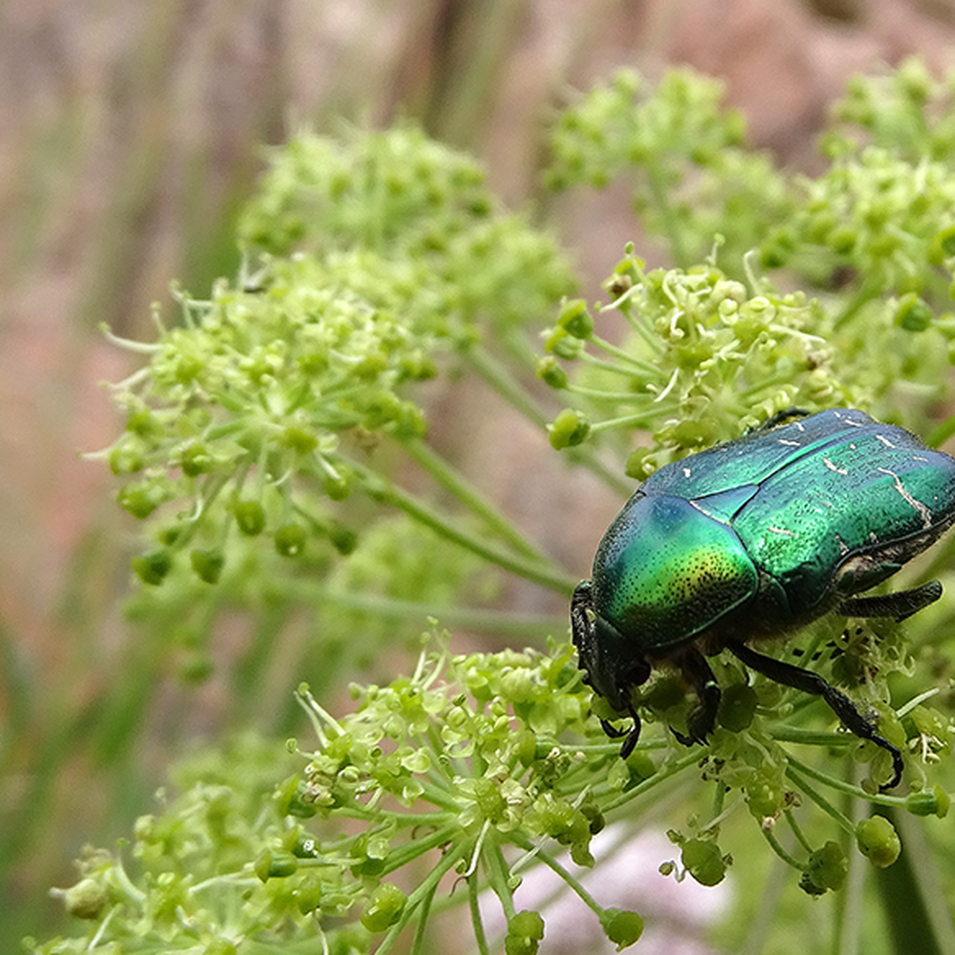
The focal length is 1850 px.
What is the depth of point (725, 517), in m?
0.072
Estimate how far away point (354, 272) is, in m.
0.087
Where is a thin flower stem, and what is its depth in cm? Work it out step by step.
Pixel: (466, 538)
Opposite edges: (360, 475), (571, 592)
Apparent size = sqrt((571 - 360)^2 + (592 - 475)^2) = 241 px
True size ≈ 1.1 cm
Depth = focal length * true size / apparent size = 1850 * 1.1 / 241 = 8.4 cm
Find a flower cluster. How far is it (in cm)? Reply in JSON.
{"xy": [332, 883], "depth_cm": 7.1}
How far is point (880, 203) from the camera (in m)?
0.083
